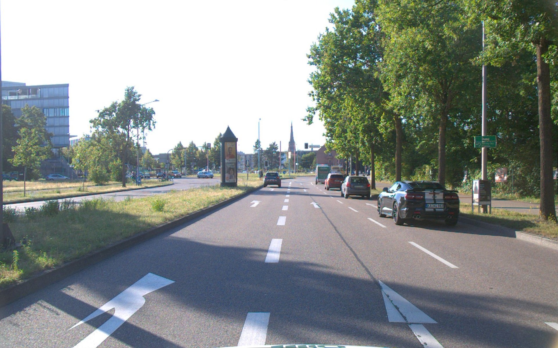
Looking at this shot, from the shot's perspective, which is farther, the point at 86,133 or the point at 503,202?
the point at 86,133

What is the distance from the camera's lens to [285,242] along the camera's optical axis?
34.5ft

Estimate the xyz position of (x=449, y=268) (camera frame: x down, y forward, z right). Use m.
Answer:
(1.55, 7.81, 2.75)

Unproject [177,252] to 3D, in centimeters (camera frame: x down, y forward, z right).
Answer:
(153, 925, -210)

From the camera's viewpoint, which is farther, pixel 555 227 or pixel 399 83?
pixel 399 83

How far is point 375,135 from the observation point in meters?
39.7

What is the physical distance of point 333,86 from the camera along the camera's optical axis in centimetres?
3474

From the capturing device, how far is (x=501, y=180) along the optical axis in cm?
2896

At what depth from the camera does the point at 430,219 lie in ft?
44.0

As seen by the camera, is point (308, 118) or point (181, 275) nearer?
point (181, 275)

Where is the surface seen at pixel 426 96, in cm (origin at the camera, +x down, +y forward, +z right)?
(-320, 2111, 644)

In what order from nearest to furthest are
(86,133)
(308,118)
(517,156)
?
(517,156) < (308,118) < (86,133)

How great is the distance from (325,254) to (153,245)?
12.1 ft

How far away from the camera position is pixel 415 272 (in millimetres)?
7431

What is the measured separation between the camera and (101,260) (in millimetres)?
8057

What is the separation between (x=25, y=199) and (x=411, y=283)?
31023 millimetres

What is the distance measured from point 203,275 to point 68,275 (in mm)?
2226

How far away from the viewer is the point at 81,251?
7750 mm

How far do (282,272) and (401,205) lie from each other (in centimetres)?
764

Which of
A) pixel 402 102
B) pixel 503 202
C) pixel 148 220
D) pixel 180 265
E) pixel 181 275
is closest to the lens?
pixel 181 275

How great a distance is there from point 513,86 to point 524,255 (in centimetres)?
1434

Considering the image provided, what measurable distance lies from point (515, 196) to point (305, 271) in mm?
22351

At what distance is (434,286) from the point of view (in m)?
6.54
